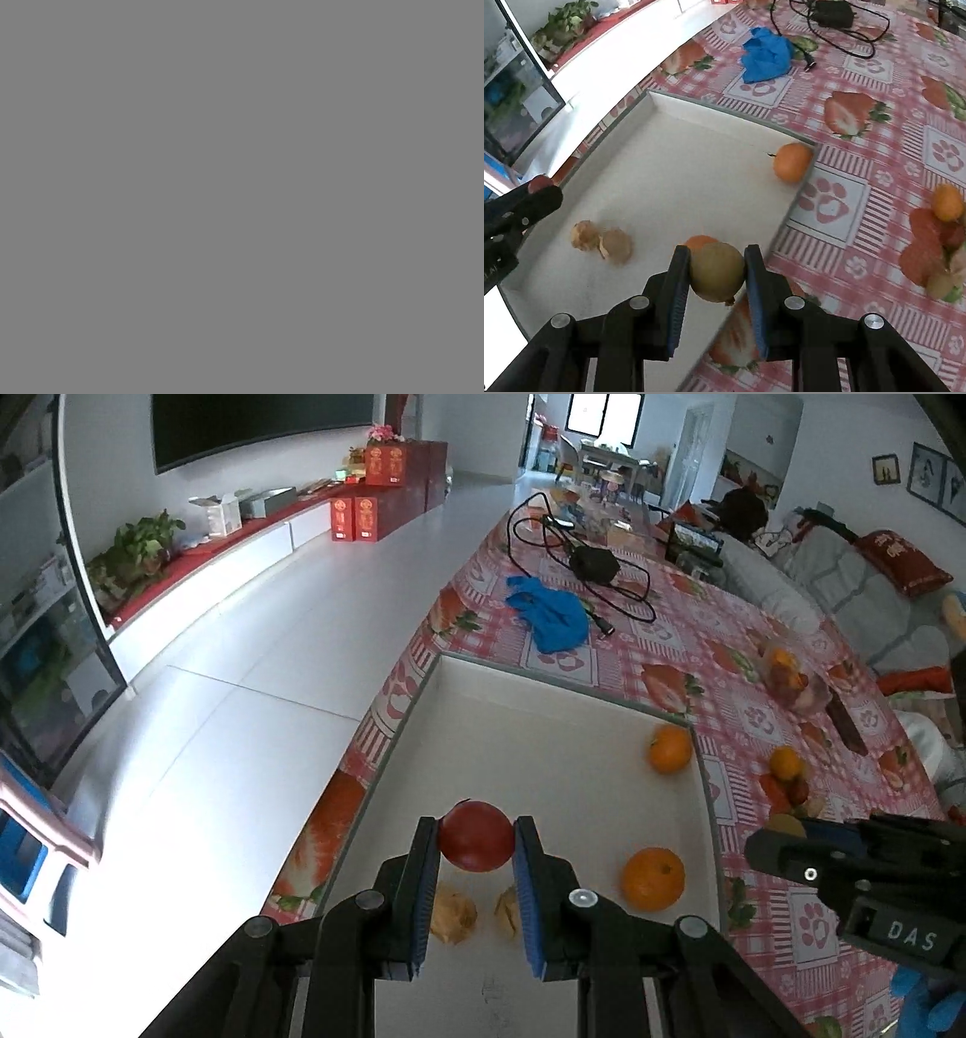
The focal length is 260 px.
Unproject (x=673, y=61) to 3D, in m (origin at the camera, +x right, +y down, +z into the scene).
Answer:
(-0.072, -0.189, 0.330)

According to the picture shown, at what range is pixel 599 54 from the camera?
1.294 metres

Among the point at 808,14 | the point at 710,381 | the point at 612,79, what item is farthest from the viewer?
the point at 612,79

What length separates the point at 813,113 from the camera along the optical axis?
27.3cm

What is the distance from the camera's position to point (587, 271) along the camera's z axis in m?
0.216

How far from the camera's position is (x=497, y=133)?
0.990 m

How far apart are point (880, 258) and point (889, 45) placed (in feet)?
1.220

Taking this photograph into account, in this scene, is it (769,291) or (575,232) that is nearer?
(769,291)

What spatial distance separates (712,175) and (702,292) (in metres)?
0.154

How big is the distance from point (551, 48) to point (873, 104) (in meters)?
1.663

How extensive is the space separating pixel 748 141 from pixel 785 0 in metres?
0.441

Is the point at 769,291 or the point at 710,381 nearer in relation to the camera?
the point at 769,291

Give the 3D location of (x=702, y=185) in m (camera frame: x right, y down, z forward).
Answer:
(-0.021, -0.009, 0.243)

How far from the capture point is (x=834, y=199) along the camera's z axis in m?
0.220

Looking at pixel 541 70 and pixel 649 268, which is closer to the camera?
pixel 649 268

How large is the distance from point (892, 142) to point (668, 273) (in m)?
0.262

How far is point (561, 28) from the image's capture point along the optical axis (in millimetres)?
1095

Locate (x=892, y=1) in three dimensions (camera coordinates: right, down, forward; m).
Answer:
(0.564, -0.630, 0.549)

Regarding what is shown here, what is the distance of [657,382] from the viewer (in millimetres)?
162

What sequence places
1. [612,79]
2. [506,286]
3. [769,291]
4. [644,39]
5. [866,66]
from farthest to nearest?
[644,39] → [612,79] → [866,66] → [506,286] → [769,291]

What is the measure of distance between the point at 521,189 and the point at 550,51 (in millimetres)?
1550

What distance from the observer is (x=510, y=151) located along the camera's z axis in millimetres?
1094

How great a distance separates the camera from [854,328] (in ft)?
0.229
